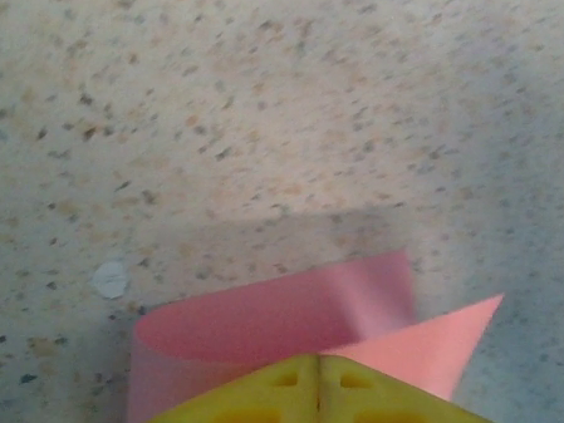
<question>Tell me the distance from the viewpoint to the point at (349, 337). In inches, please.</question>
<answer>It's roughly 5.5 in from the lens.</answer>
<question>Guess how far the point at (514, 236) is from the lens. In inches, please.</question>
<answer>Roughly 7.3 in from the viewpoint.</answer>
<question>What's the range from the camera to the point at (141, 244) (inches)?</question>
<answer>I'd estimate 4.5 in.</answer>
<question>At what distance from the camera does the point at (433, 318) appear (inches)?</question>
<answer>Around 6.3 in.</answer>
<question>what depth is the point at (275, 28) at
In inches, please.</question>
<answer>Roughly 5.3 in.</answer>
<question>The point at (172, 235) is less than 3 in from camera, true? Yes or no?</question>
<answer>no</answer>
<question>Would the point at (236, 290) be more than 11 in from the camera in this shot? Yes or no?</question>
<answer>no</answer>
